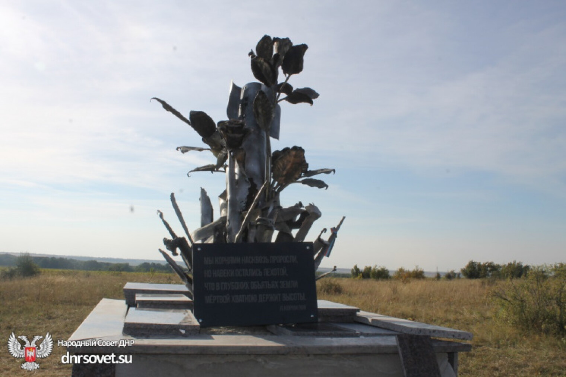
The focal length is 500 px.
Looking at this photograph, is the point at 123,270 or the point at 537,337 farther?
the point at 123,270

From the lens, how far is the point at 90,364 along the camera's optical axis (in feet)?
7.97

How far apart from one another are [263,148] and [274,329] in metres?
1.40

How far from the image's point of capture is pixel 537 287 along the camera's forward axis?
7855 millimetres

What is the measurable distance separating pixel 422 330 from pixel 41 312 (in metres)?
8.50

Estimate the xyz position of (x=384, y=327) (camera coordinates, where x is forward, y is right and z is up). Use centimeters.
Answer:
(327, 67, -92)

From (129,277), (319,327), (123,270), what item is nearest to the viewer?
(319,327)

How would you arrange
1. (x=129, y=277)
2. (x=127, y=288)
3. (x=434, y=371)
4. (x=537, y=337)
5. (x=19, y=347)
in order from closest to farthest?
(x=434, y=371) → (x=127, y=288) → (x=19, y=347) → (x=537, y=337) → (x=129, y=277)

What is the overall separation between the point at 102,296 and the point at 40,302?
1830 mm

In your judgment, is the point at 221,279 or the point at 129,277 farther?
the point at 129,277

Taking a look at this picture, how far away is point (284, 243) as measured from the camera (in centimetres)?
325

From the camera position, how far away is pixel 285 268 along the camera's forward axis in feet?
10.6

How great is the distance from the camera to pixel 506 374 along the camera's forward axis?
5.36m

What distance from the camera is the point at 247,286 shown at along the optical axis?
3098 millimetres

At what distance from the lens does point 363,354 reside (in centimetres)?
272

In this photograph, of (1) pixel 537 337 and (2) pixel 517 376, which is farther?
(1) pixel 537 337

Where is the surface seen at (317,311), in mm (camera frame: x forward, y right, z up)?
(3318, 233, -820)

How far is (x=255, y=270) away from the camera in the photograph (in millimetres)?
3141

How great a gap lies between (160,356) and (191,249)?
1077 millimetres

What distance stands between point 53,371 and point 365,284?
12264mm

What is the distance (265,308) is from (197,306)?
0.42m

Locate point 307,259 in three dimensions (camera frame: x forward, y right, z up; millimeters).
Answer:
(3295, 164, -471)

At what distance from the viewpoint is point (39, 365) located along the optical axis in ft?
18.5
